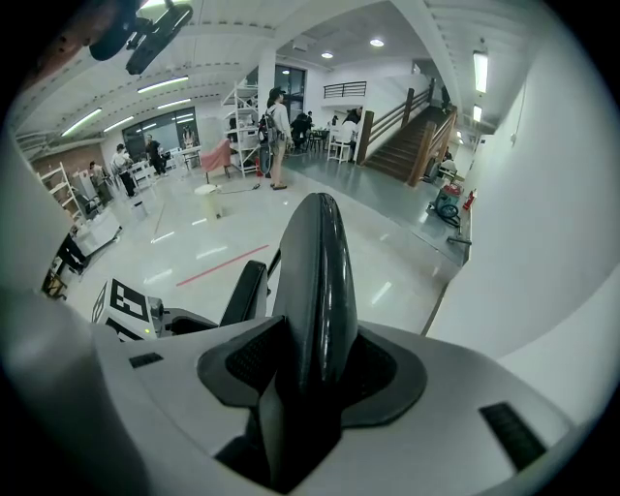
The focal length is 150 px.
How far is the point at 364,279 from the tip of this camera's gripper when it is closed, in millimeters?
1193

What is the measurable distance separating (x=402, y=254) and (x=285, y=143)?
2.255 m

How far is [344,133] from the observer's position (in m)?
2.848

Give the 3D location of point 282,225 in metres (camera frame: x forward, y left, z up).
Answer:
(1.654, 0.350, 0.253)

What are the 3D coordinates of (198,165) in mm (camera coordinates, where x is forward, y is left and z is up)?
(3844, 3907, 2799)

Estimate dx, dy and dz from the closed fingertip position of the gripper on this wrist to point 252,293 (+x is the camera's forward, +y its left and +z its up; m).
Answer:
(0.170, 0.115, -0.040)

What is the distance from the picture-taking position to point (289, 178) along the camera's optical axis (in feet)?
8.511

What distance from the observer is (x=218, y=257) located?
4.085ft

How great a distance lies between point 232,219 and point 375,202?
179.3 centimetres

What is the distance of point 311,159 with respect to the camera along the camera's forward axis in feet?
10.639

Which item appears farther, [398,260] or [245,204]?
[245,204]

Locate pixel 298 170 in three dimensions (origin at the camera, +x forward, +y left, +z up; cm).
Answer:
(247.0, 25.2, 140.3)

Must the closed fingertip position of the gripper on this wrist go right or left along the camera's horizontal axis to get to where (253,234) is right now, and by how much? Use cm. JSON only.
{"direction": "left", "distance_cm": 63.1}

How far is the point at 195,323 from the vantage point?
18.1cm

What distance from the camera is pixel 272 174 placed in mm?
2298

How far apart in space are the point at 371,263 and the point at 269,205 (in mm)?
1530

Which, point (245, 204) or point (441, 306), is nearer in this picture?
point (441, 306)

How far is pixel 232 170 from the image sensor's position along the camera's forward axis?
3.394 m

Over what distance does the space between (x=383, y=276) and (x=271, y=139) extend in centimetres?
233.3

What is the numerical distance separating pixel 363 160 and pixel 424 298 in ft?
11.110

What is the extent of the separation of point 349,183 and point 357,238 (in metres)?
1.020

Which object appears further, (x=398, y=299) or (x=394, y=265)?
(x=394, y=265)

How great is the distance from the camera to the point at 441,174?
135.13 inches

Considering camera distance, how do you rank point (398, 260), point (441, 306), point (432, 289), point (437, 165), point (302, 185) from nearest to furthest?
point (441, 306) → point (432, 289) → point (398, 260) → point (302, 185) → point (437, 165)

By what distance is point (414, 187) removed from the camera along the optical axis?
8.146ft

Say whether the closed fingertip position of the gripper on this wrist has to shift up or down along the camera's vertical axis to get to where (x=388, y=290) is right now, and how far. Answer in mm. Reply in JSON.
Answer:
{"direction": "down", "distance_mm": 307}

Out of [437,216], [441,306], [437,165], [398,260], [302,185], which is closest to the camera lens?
[441,306]
